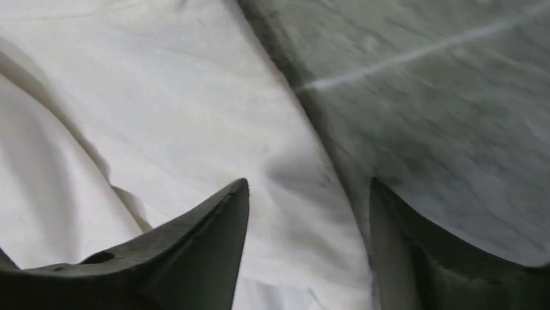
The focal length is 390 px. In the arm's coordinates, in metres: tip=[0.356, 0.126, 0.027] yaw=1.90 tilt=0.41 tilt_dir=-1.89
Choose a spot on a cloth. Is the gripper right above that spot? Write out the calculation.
Cloth: pixel (144, 98)
Where the gripper would land: (317, 171)
Error right in the image ≈ -0.081 m
Error up in the image ≈ 0.019 m
Image right, in the arm's axes = (cos(yaw), sin(yaw)) = (cos(1.90), sin(1.90)) = (-0.323, 0.946)
Image up, in the arm's axes = (-sin(yaw), cos(yaw)) = (-0.946, -0.323)
Move = error right × image right + error up × image up = -0.081 × (-0.323, 0.946) + 0.019 × (-0.946, -0.323) = (0.008, -0.083) m
New position = tip + move = (0.356, 0.126) + (0.008, -0.083) = (0.364, 0.043) m
Length of the move = √(0.008² + (-0.083)²) = 0.083 m
Lined up (within 0.02 m)? 0.083 ≥ 0.02, so no
